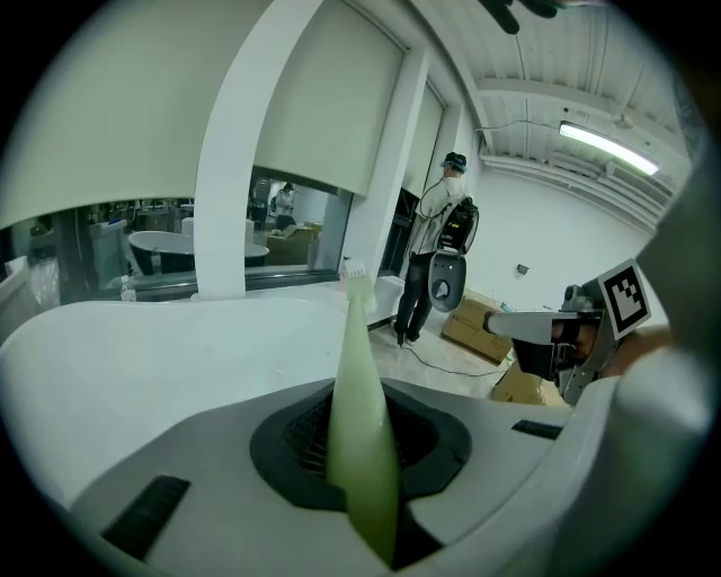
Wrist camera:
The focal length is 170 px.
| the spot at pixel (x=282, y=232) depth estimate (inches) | 41 |
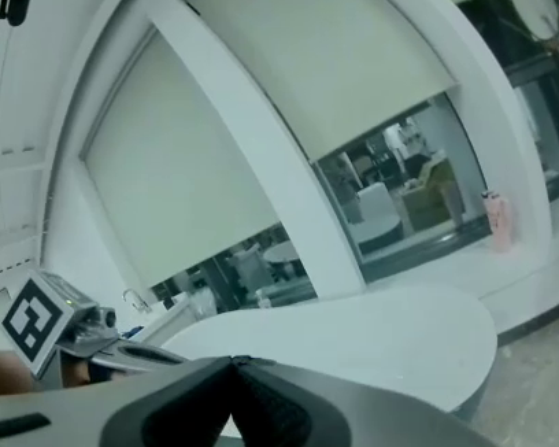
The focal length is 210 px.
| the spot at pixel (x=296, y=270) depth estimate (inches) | 56 |
